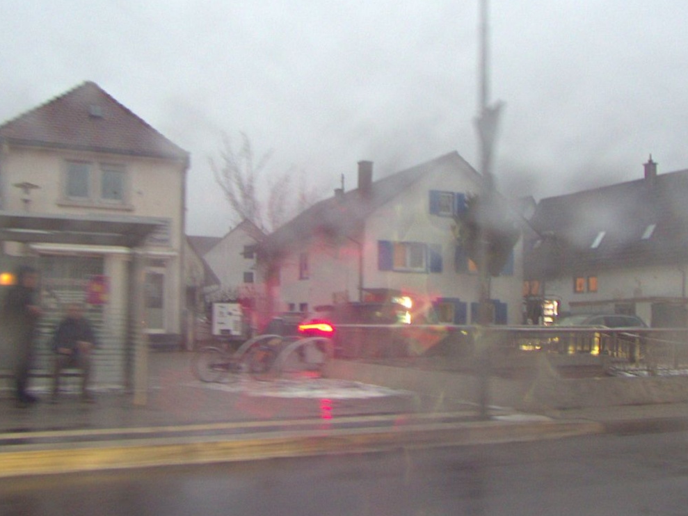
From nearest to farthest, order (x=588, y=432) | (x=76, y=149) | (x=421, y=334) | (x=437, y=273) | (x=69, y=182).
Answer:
(x=588, y=432), (x=421, y=334), (x=76, y=149), (x=69, y=182), (x=437, y=273)

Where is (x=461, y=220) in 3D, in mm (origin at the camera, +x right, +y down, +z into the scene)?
(4699, -1432, 28008)

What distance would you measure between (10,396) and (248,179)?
833cm

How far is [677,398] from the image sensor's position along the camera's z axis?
10.1 m

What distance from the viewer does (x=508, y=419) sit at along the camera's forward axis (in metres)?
7.80

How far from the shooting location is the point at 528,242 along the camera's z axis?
30.0m

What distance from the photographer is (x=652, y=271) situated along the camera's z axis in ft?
119

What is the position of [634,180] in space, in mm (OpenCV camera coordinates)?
(17255, -4377, 42036)

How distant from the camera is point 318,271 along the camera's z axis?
102 ft

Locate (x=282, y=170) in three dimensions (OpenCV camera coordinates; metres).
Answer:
(-1.41, -1.90, 15.52)

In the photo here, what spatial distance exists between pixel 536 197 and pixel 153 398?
1717 inches

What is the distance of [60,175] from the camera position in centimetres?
2157

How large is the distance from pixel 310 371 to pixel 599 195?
34.7 meters

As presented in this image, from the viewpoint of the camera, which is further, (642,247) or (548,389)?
(642,247)

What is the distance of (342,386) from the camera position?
10.7 m

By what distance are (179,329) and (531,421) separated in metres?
16.7

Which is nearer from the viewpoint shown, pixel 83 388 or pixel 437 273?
pixel 83 388

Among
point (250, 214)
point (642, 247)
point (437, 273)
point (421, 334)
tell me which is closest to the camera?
point (421, 334)

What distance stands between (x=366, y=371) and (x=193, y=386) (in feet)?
11.2

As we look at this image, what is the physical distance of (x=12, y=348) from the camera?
8.38 metres

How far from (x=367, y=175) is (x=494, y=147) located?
82.8ft

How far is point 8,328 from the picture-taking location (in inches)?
331

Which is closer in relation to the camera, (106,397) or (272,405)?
(272,405)
